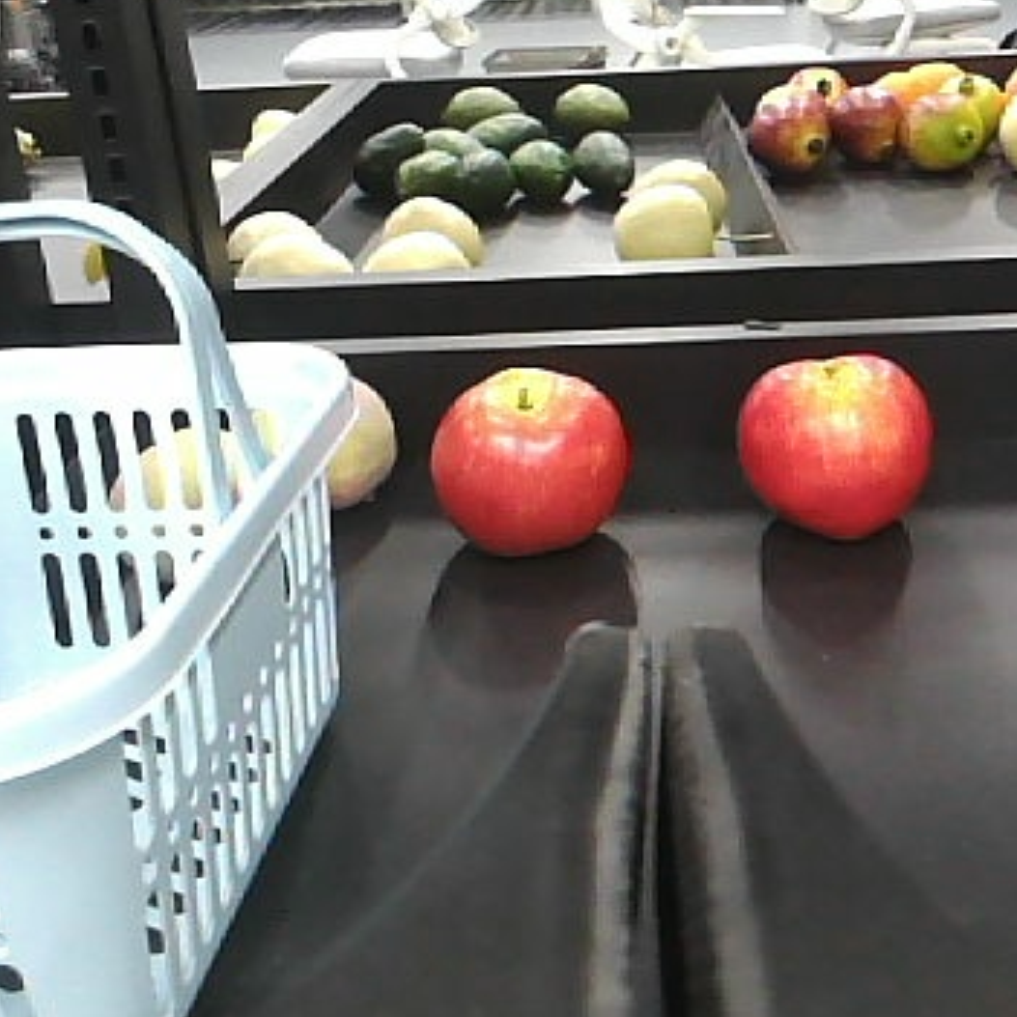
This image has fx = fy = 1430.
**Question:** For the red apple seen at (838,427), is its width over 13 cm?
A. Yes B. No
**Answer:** B

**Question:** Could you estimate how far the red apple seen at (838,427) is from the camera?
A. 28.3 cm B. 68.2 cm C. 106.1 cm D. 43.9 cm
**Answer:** B

